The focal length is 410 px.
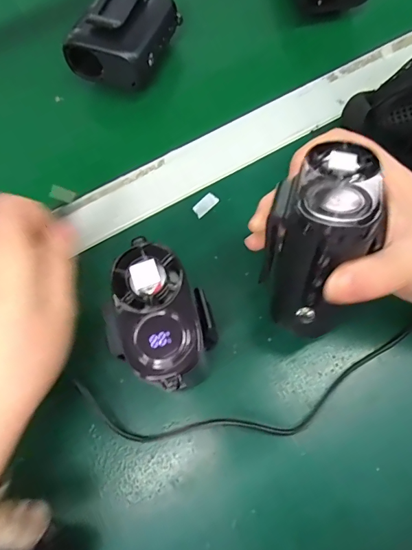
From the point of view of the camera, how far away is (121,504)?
0.764 feet

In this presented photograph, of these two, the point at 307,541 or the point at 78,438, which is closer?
the point at 307,541

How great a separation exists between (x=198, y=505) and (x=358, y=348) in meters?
0.137

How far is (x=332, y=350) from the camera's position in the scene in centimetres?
26.2

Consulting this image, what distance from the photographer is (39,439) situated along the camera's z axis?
240mm

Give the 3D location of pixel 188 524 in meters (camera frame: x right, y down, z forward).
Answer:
(-0.010, 0.142, 0.231)

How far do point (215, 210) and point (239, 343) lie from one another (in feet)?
0.331

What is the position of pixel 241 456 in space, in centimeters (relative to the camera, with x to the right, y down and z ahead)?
(2.1, 10.9, 24.4)

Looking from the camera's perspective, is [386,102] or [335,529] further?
[386,102]

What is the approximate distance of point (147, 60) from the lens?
1.052 ft

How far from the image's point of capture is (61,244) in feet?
0.751

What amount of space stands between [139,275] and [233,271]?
0.098 metres

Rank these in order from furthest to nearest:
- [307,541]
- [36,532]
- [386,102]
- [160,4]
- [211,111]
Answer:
[211,111] → [160,4] → [386,102] → [307,541] → [36,532]

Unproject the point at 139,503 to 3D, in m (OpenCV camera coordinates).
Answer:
(-0.038, 0.131, 0.234)

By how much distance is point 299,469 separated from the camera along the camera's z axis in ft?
0.786

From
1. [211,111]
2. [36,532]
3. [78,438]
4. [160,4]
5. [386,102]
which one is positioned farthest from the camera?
[211,111]

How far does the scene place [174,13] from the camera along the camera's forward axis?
339 mm

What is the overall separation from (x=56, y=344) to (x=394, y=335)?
20.3cm

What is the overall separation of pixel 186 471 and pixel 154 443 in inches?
0.98

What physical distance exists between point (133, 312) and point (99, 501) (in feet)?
0.404

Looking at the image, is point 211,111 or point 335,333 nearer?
point 335,333

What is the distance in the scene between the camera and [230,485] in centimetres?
23.7

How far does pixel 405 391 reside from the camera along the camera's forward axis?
253 millimetres
